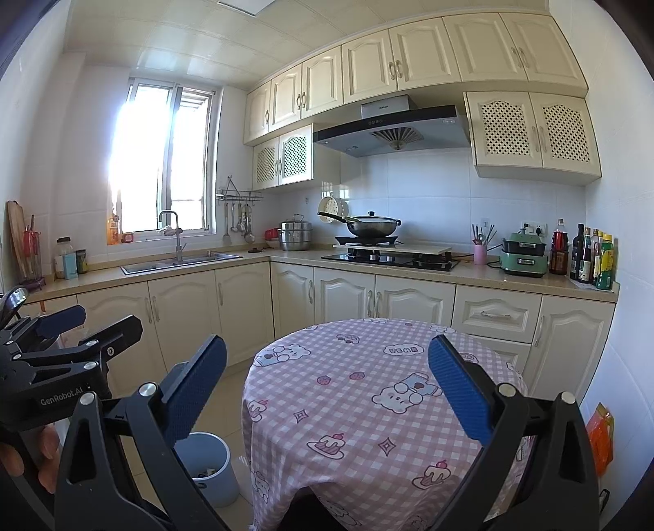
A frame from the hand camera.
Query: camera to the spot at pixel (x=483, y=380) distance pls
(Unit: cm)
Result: 7.5
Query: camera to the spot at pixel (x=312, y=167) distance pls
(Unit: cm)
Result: 175.0
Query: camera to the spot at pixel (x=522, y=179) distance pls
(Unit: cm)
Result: 111.4
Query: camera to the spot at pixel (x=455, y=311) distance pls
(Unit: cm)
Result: 100.9
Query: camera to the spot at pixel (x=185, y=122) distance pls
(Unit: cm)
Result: 173.2
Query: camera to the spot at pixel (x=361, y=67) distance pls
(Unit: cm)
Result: 123.6
